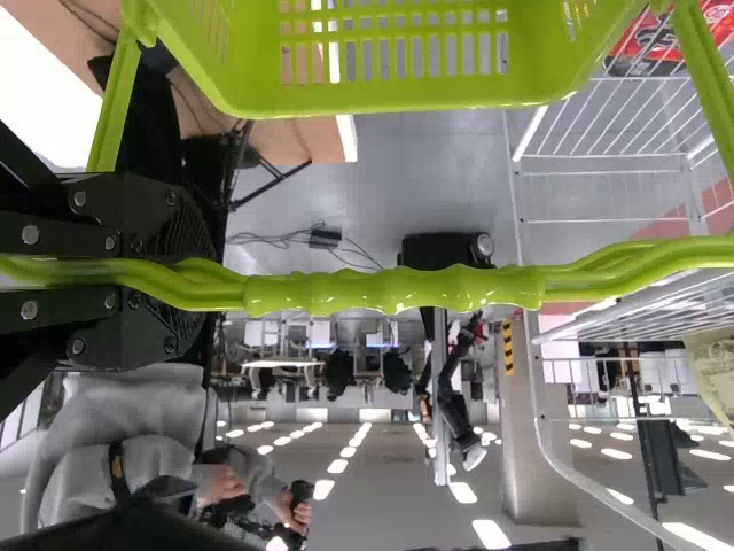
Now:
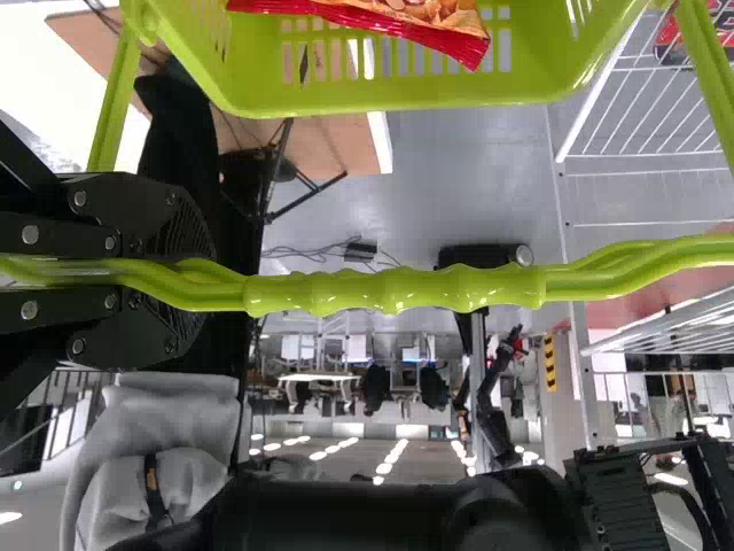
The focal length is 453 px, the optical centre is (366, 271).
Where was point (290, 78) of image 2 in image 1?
moved
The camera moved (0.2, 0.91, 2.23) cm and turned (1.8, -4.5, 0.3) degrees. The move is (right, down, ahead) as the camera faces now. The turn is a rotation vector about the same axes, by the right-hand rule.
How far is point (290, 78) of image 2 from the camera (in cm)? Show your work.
Match in image 1: it moved, so can't triangulate
Estimated depth ≈ 33.7 cm
